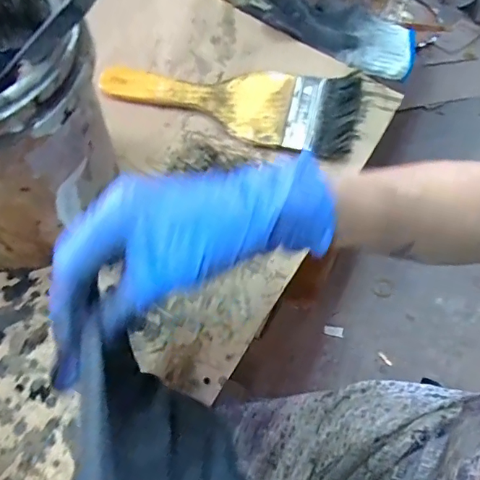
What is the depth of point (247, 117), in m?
0.441
